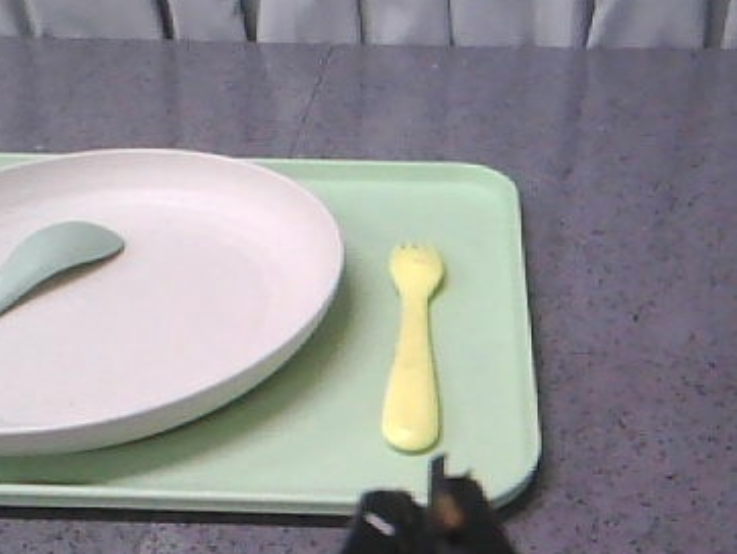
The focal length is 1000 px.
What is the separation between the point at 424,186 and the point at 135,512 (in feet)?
0.87

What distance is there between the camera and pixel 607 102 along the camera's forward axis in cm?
66.1

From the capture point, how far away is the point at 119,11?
0.78 m

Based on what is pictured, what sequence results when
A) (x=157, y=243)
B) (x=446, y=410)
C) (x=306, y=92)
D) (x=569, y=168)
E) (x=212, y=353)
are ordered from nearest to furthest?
1. (x=446, y=410)
2. (x=212, y=353)
3. (x=157, y=243)
4. (x=569, y=168)
5. (x=306, y=92)

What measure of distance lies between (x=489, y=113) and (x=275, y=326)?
27.5cm

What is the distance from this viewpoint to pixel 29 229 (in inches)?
20.02

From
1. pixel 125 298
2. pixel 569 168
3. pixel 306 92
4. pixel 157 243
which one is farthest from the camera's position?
pixel 306 92

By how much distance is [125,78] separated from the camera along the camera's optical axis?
0.71 metres

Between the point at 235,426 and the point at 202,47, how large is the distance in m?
0.44

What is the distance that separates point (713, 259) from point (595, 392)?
0.13m

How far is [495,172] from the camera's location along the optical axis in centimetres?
54.6

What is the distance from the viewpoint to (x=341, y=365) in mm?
422

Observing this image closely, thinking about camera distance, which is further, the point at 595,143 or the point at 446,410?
the point at 595,143

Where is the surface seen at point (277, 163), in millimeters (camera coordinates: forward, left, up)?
(570, 51, 64)

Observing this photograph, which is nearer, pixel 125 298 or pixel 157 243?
pixel 125 298

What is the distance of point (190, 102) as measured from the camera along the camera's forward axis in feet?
2.20

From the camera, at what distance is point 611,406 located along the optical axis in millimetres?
400

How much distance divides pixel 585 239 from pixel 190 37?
40.5 cm

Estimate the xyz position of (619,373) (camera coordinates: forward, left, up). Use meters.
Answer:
(0.417, -0.106, -0.041)

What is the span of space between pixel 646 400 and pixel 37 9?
58.7 centimetres

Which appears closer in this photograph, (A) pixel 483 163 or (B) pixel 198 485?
(B) pixel 198 485

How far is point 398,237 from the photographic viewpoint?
51.1 centimetres

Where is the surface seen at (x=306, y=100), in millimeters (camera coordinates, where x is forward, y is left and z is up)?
(672, 41, 117)
